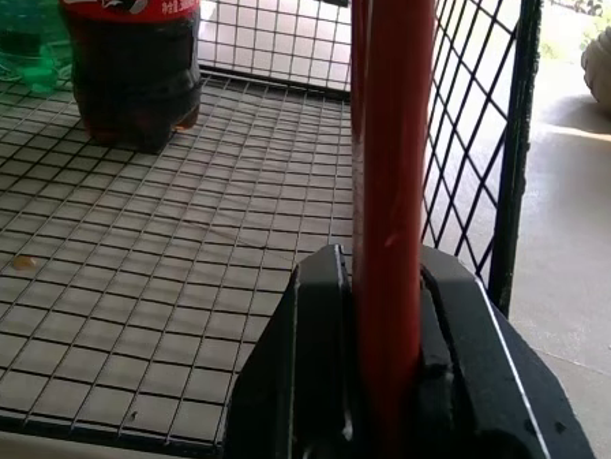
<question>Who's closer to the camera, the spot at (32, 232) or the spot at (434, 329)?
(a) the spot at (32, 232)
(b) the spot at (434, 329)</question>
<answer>b</answer>
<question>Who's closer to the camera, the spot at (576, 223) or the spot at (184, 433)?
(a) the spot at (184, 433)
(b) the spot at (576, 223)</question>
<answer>a</answer>
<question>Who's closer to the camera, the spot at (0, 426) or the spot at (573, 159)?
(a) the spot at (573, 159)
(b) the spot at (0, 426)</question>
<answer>b</answer>
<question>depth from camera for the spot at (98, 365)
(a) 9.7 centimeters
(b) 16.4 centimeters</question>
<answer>b</answer>
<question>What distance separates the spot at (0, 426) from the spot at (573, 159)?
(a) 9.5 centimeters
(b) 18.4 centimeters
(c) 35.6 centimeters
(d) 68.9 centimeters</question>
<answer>c</answer>
